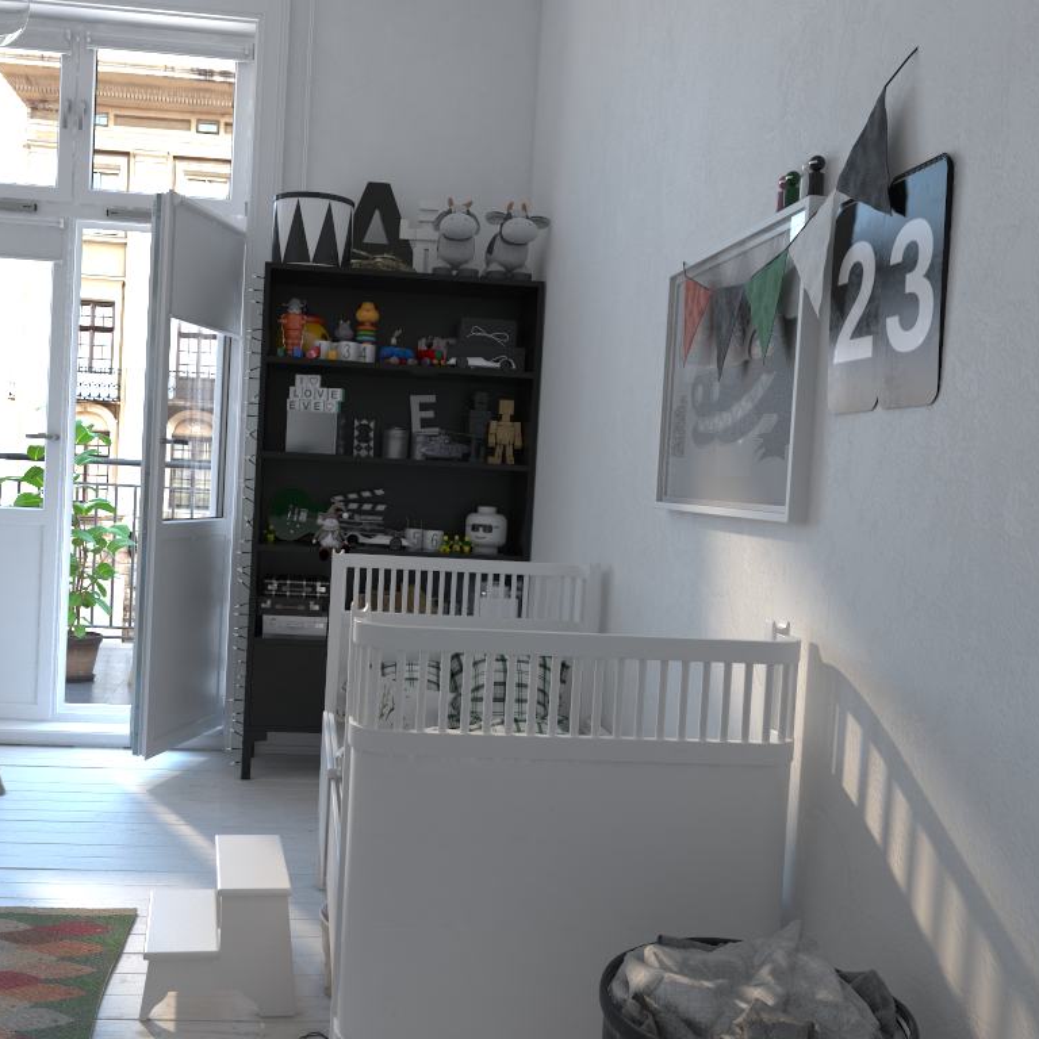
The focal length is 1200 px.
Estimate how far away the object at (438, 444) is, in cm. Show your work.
Endpoints: (408, 446), (481, 447)
Actual size ≈ 24.8 cm
Size in pixels = √((481 − 408)² + (447 − 446)²) = 73 px
Depth = focal length × actual size ÷ size in pixels = 1200 × 24.8 ÷ 73 = 407.7 cm
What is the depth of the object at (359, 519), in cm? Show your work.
Endpoints: (326, 516), (385, 516)
Actual size ≈ 20.6 cm
Size in pixels = 385 − 326 = 59 px
Depth = focal length × actual size ÷ size in pixels = 1200 × 20.6 ÷ 59 = 419.0 cm
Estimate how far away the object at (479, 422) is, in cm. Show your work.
Endpoints: (484, 390), (473, 463)
Actual size ≈ 25.1 cm
Size in pixels = √((484 − 473)² + (463 − 390)²) = 74 px
Depth = focal length × actual size ÷ size in pixels = 1200 × 25.1 ÷ 74 = 407.0 cm
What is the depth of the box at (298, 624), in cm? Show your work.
Endpoints: (262, 625), (326, 626)
Actual size ≈ 21.9 cm
Size in pixels = √((326 − 262)² + (626 − 625)²) = 64 px
Depth = focal length × actual size ÷ size in pixels = 1200 × 21.9 ÷ 64 = 410.6 cm
